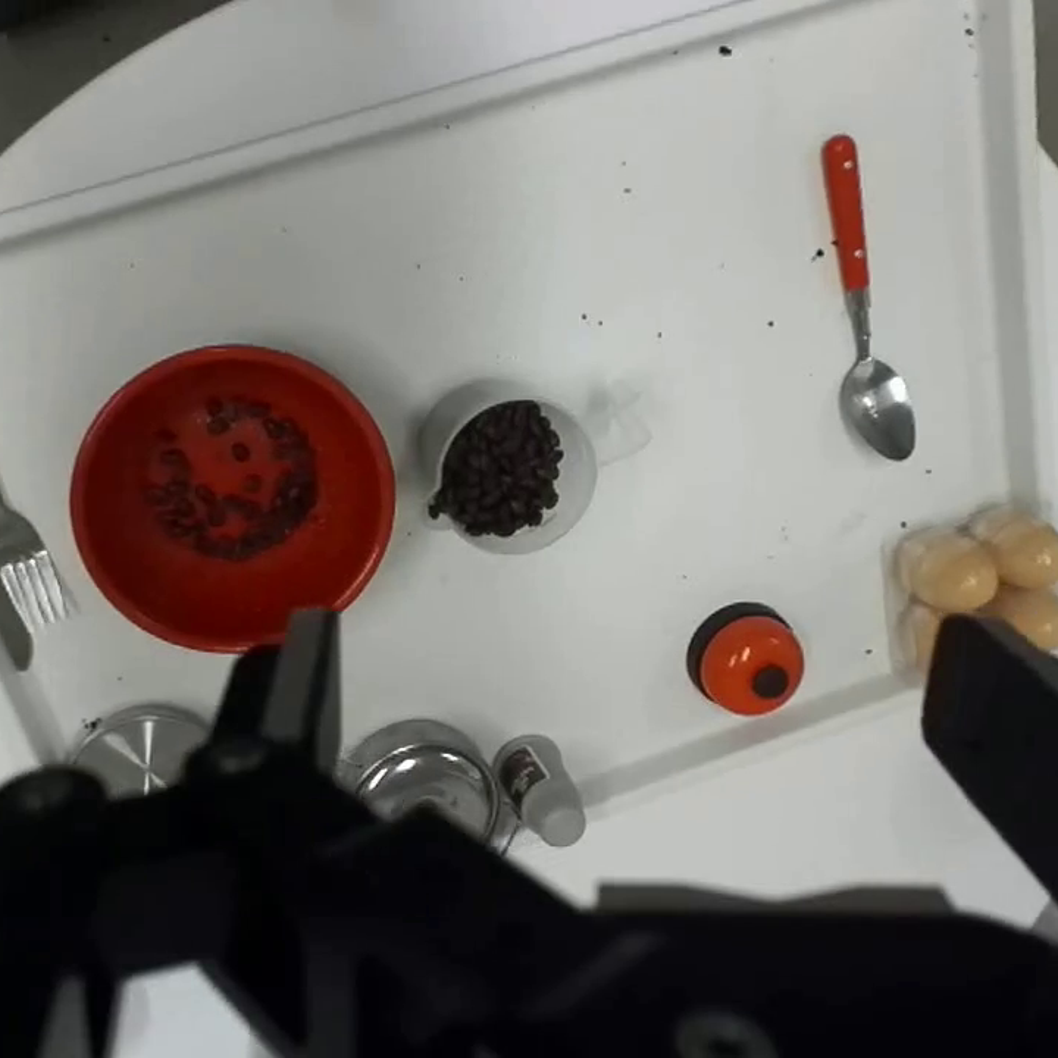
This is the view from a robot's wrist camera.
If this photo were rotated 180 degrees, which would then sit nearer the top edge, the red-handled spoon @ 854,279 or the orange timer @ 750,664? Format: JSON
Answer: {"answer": "the orange timer"}
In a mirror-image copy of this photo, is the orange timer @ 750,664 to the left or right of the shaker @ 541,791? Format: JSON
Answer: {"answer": "left"}
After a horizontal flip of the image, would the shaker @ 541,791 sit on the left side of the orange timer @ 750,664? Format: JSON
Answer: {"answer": "no"}
